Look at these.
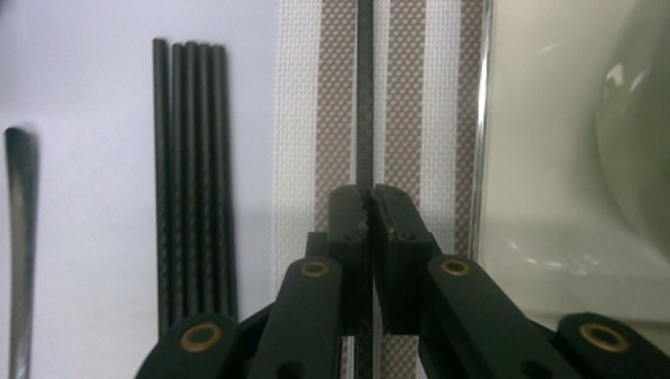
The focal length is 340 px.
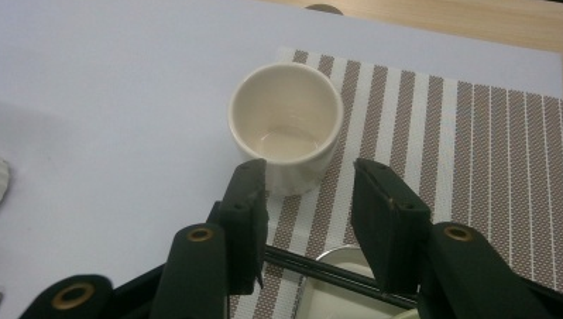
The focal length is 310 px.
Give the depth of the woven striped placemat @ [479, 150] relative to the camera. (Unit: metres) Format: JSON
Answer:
{"result_m": 0.224}
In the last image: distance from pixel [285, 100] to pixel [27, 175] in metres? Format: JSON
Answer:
{"result_m": 0.204}
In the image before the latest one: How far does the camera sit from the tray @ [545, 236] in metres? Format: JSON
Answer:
{"result_m": 0.107}
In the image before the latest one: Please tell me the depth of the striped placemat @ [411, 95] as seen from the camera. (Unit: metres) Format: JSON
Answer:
{"result_m": 0.111}
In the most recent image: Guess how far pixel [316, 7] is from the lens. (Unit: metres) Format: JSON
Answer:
{"result_m": 0.305}
